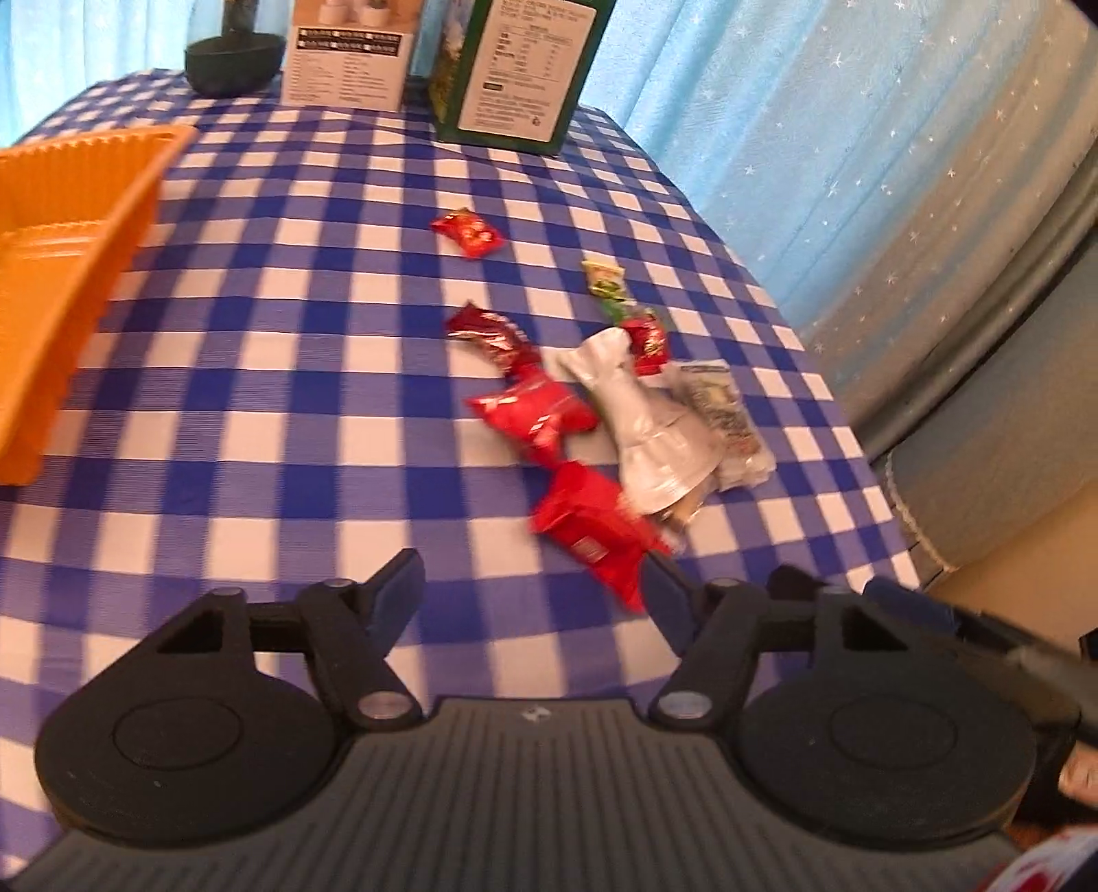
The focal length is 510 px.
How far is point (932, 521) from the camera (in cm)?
91.7
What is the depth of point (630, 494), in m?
0.240
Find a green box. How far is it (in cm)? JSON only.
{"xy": [512, 63], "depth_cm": 37.7}
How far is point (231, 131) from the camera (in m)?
0.360
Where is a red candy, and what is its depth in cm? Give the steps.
Position in the image: (585, 512)
Edges: (581, 562), (629, 504)
Size in pixels = sqrt((629 - 581)**2 + (562 - 504)**2) = 75 px
True size ~ 3.3 cm
Depth = focal length * true size / size in pixels = 510 * 3.3 / 75 = 22.4 cm
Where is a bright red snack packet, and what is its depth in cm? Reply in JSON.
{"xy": [466, 227], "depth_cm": 33.0}
